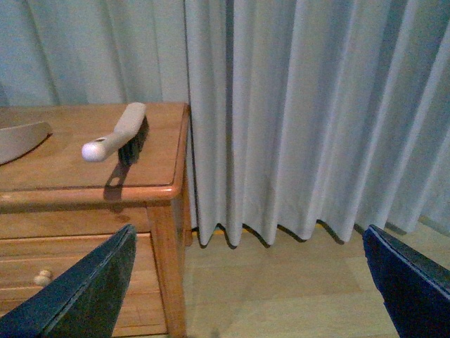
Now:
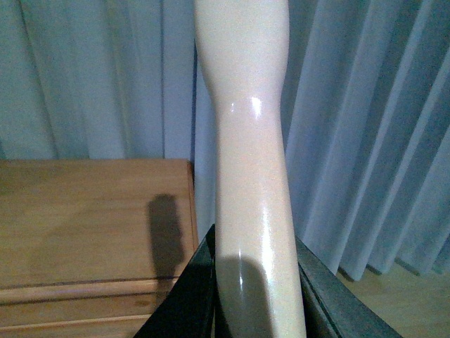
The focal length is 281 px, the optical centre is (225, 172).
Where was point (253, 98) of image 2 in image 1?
out of view
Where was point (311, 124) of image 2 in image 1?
[315, 54]
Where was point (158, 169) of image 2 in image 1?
[154, 110]
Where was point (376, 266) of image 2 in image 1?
[398, 224]
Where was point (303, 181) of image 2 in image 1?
[310, 123]
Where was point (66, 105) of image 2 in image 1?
[61, 47]
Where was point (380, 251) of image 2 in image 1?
[403, 207]
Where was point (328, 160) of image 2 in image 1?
[336, 94]
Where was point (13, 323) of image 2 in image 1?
out of view
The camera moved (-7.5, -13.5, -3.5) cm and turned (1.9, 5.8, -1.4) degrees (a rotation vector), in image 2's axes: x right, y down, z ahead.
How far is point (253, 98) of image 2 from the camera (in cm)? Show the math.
In image 1: out of view, so can't triangulate
Depth by eye ≈ 9.3 cm
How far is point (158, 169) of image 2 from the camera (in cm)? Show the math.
In image 1: (154, 110)
Lens distortion: small
With the camera's turn undone = (154, 110) rotated by (-1.9, -5.8, 1.4) degrees = (125, 116)
Disparity in y = 116 − 169 = -53 px
Pixels from centre = 116 − 172 = -56 px
Depth = (focal length × move down − pixels from centre × move ahead) / disparity = (281 × (-13.5) − (-56) × (-3.5)) / (-53) = (-3793.5 − 196) / (-53) = -3989.5 / (-53) = 75.3 cm
